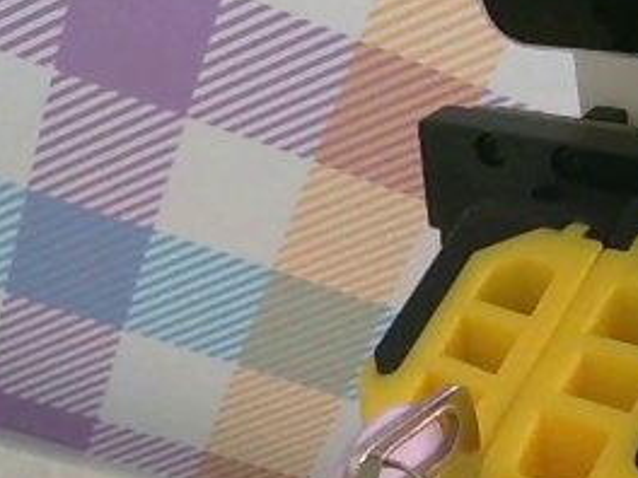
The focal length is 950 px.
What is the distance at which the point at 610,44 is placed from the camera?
5.83 inches

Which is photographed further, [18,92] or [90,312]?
[90,312]

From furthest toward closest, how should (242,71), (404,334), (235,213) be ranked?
(235,213), (242,71), (404,334)

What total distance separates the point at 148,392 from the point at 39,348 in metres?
0.087

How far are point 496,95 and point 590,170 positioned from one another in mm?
476

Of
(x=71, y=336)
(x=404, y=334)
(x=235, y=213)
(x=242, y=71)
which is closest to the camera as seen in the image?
(x=404, y=334)

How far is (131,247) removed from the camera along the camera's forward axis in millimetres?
684

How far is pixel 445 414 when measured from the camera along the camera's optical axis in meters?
0.120

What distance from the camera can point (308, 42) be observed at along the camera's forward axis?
616 mm

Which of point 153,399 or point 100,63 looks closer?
point 100,63

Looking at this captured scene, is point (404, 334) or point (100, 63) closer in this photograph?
point (404, 334)

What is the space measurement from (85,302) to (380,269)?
0.217 m

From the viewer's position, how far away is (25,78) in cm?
63.4

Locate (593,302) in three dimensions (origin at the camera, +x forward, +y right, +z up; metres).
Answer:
(0.136, 0.040, -0.009)

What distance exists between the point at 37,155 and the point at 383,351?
1.813 feet

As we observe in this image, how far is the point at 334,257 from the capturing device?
0.683 metres

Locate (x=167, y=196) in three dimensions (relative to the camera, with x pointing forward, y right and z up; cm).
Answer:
(66.6, -10.3, 2.8)

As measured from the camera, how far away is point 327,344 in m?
0.714

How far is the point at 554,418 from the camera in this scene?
12.6cm

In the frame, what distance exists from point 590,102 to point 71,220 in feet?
1.786

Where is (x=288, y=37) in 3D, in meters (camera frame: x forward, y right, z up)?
(0.615, -0.018, 0.126)

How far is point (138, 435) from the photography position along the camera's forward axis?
75.7 cm

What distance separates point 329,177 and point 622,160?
500 millimetres
